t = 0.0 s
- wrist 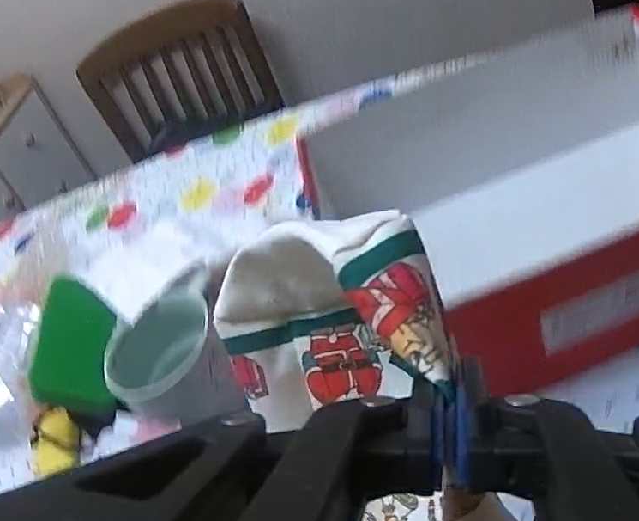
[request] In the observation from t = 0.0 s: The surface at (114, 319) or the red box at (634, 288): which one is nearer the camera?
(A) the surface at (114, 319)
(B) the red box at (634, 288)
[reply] B
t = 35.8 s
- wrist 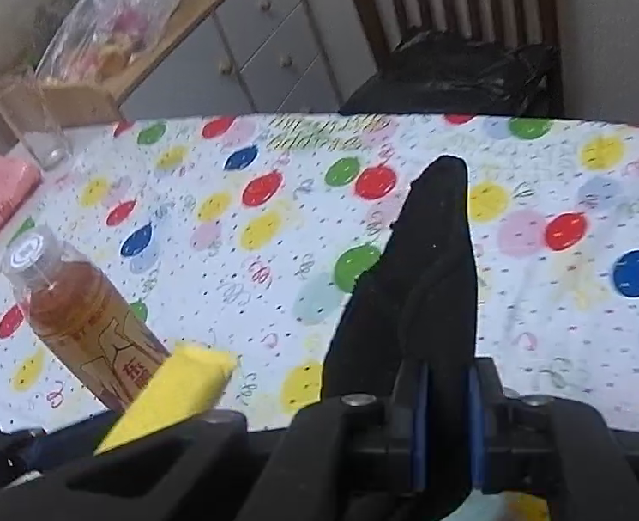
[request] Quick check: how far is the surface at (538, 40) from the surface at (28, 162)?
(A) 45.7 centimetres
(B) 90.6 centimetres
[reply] B
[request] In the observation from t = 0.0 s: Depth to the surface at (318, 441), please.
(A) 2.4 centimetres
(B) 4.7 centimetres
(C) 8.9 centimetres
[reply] C
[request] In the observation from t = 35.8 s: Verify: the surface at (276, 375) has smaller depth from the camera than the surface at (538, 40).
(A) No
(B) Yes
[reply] B
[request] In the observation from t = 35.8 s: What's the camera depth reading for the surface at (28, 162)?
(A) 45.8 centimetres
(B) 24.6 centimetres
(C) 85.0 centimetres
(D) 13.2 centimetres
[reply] C
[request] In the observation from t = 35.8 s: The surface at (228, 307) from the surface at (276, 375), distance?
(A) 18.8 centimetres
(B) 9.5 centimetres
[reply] B
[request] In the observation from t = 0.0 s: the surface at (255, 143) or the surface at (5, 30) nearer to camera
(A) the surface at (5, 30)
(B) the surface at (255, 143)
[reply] B
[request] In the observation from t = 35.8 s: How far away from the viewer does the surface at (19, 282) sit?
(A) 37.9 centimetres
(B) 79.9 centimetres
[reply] A
